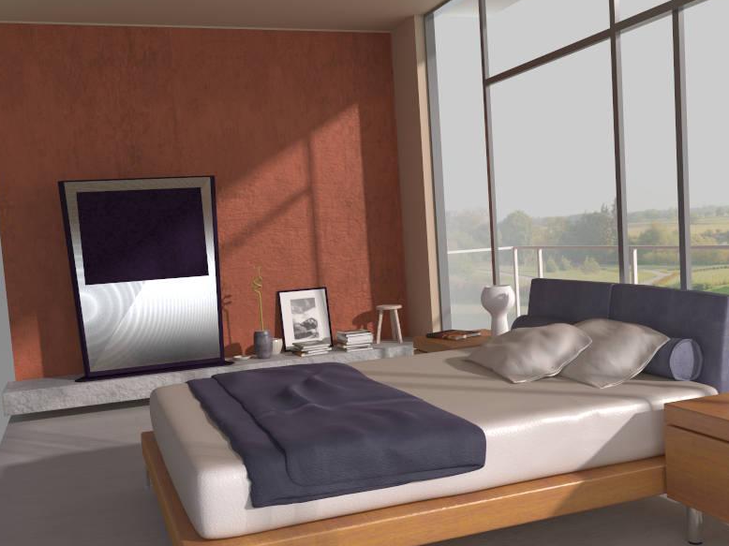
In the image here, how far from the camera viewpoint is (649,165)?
74.2 feet

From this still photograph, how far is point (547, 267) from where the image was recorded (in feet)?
78.1

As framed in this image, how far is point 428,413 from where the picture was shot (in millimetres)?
3217

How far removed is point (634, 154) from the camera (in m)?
22.7

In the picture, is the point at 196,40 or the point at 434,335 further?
the point at 196,40

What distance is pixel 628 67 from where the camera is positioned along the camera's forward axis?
22669 mm

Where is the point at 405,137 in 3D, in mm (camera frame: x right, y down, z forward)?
(379, -1255, 7734)

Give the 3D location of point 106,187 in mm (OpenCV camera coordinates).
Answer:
(-2048, -674, 6722)

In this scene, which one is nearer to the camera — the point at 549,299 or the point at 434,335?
the point at 549,299

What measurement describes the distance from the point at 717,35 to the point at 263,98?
59.7ft

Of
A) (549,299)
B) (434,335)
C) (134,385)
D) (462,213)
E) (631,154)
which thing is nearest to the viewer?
(549,299)

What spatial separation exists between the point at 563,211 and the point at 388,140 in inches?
652

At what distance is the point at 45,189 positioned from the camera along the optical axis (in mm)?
6944

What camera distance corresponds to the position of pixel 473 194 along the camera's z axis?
24.4 m

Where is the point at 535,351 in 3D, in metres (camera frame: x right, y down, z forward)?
(0.83, 0.38, 3.98)

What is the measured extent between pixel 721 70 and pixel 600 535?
21.3 m

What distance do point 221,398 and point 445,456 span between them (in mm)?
1325

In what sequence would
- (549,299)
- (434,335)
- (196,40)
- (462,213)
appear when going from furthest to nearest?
(462,213)
(196,40)
(434,335)
(549,299)

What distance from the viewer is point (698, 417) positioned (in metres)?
3.05

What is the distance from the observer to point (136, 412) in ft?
21.7

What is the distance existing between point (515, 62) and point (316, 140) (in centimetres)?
1741

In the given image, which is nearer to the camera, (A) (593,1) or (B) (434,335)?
(B) (434,335)

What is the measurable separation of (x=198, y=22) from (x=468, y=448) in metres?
5.33
